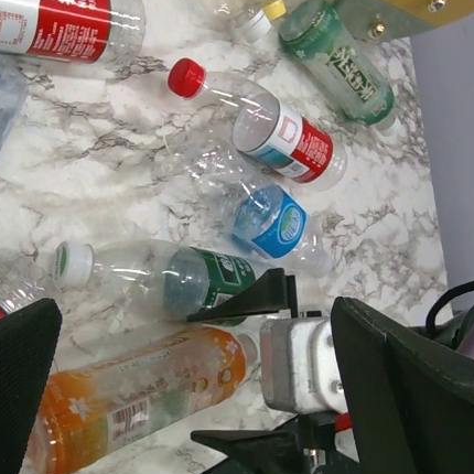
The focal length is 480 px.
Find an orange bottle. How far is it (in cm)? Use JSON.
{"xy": [131, 401], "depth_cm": 32.6}
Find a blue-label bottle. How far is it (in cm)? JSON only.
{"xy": [279, 222], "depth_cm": 45.4}
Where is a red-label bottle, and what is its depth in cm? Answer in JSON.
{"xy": [60, 17], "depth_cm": 31.8}
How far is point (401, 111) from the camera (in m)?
0.777
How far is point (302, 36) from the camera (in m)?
0.544
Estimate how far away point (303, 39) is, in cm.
54.6
